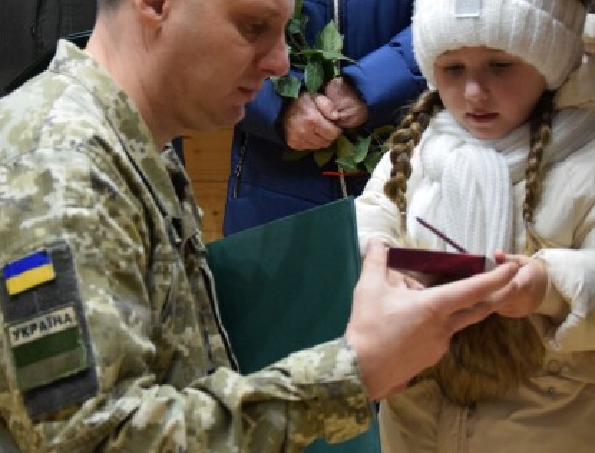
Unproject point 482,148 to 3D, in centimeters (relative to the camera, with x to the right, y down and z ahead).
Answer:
(30, -13, 193)

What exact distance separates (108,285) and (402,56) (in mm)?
1367

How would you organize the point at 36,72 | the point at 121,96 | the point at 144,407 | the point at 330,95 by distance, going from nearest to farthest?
the point at 144,407, the point at 121,96, the point at 36,72, the point at 330,95

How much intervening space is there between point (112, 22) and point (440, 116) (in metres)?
0.71

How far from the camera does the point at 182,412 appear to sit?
1231 millimetres

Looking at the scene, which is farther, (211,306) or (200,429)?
(211,306)

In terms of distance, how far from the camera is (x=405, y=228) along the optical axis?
77.9 inches

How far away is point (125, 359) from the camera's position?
1216 mm

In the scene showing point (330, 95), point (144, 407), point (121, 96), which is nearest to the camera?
point (144, 407)

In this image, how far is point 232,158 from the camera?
2.66 meters

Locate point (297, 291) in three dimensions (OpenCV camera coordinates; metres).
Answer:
(0.00, 0.09, 1.57)

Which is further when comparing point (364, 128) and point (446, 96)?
point (364, 128)

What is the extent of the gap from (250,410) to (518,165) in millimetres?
813

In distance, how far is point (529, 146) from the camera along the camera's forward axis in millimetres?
1921

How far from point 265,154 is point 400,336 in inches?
50.8

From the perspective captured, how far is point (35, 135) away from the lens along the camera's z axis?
1.29 metres

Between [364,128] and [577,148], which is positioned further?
[364,128]

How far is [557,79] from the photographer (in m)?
1.92

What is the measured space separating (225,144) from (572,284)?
1952mm

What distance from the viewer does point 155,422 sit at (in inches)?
47.4

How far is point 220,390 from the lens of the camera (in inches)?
49.9

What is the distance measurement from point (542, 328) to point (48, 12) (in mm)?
1597

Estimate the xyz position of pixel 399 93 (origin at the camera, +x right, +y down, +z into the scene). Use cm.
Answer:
(21, -27, 243)
